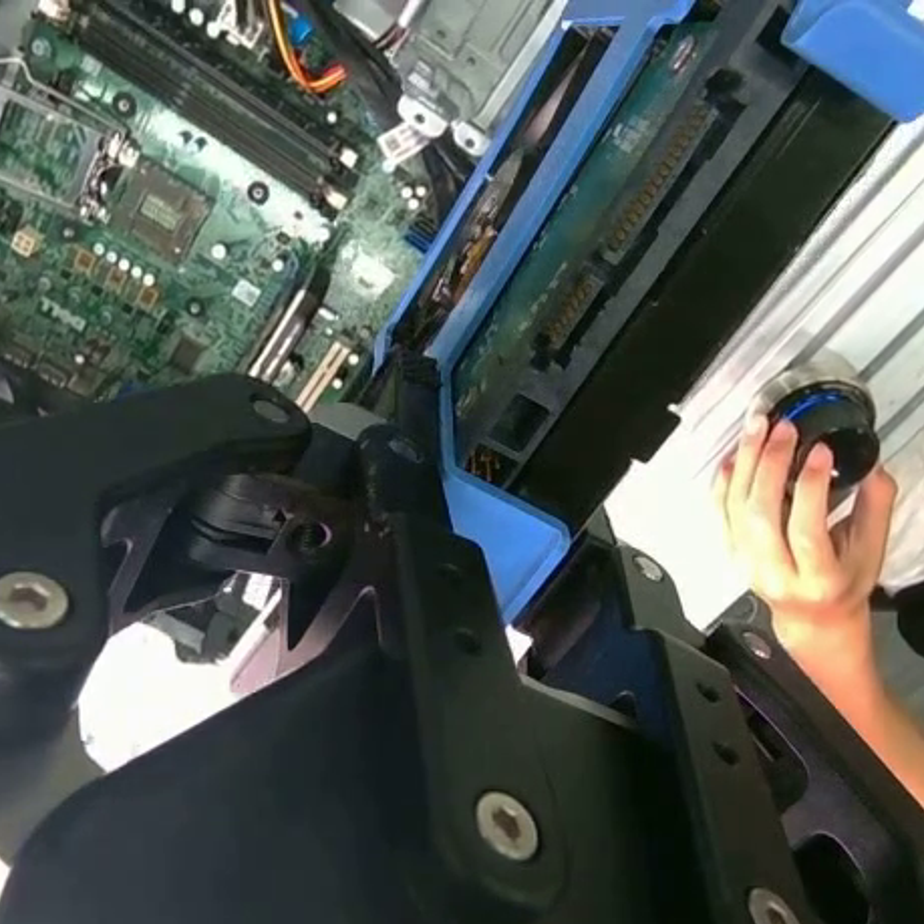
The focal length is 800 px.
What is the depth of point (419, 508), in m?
0.103
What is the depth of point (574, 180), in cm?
13.0
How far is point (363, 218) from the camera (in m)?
0.414
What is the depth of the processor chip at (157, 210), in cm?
38.6
